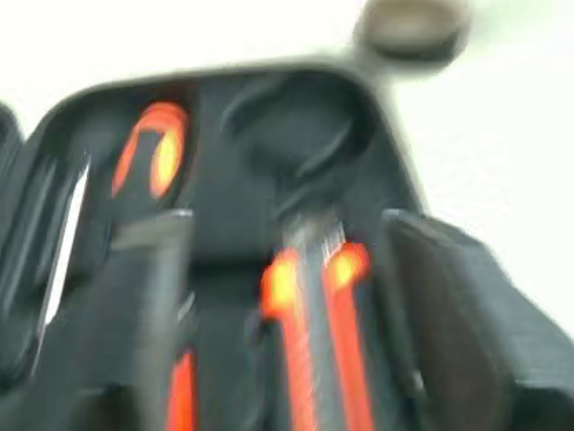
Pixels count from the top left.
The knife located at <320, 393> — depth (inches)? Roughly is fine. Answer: Approximately 6 inches.
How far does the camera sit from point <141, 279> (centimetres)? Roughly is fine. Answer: Approximately 8 centimetres.
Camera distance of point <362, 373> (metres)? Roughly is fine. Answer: Approximately 0.14 metres.
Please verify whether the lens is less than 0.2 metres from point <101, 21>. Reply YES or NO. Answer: NO.
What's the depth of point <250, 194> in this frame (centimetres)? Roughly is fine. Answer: Approximately 19 centimetres.
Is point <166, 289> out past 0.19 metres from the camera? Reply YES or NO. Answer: NO.
